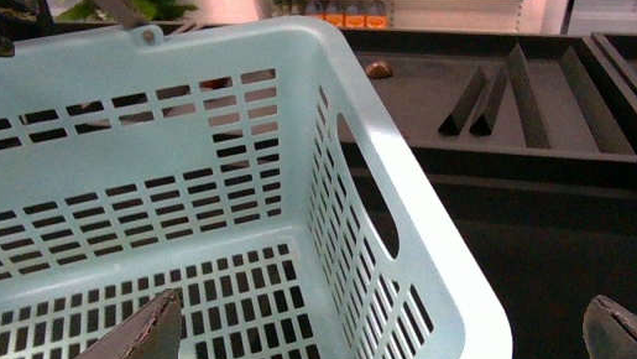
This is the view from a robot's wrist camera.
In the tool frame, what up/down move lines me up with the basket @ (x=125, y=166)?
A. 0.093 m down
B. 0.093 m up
A
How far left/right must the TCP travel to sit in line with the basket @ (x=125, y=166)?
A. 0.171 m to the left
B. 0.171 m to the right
A
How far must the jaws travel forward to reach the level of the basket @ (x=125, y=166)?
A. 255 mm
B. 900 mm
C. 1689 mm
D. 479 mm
A
